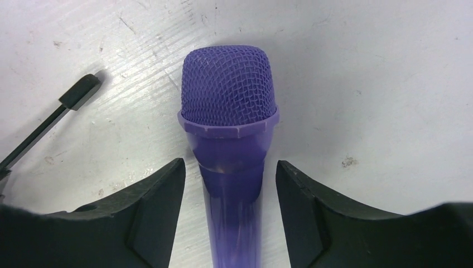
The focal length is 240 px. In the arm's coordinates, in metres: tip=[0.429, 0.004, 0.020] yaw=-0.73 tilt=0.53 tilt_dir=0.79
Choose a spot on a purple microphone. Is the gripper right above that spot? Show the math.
Purple microphone: at (228, 114)
Spot straight below the gripper: (229, 163)
Offset right in the picture ≈ -0.001 m
Offset up in the picture ≈ 0.040 m
Picture right, in the arm's axes = (cos(yaw), sin(yaw)) = (cos(-0.73), sin(-0.73)) = (0.745, -0.667)
Picture up, in the arm's axes = (-sin(yaw), cos(yaw)) = (0.667, 0.745)
Move = offset right × picture right + offset up × picture up = -0.001 × (0.745, -0.667) + 0.040 × (0.667, 0.745) = (0.026, 0.030) m
Goal = tip + move = (0.429, 0.004) + (0.026, 0.030) = (0.455, 0.034) m
Distance to move = √(0.026² + 0.030²) = 0.040 m
Lined up (within 0.02 m)? 0.040 ≥ 0.02, so no
